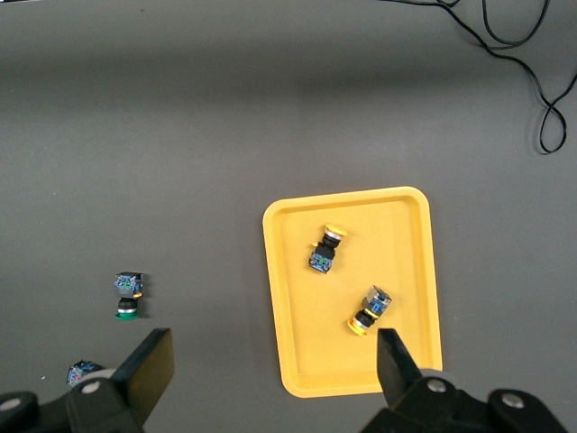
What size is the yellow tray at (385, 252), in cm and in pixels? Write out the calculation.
Actual span ≈ 33.4 cm
Edge pixels: (343, 193), (364, 393)
Span in the image = √((364 - 343)² + (393 - 193)²) = 201 px
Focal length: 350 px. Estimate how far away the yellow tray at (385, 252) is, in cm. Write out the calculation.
Distance = focal length × actual span / span in the image = 350 × 33.4 / 201 = 58.2 cm
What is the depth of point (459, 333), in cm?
58.3
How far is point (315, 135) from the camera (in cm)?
57.9
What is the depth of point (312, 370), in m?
0.60
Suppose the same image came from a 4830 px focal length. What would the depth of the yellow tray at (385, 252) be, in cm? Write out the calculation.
Distance = focal length × actual span / span in the image = 4830 × 33.4 / 201 = 802.6 cm
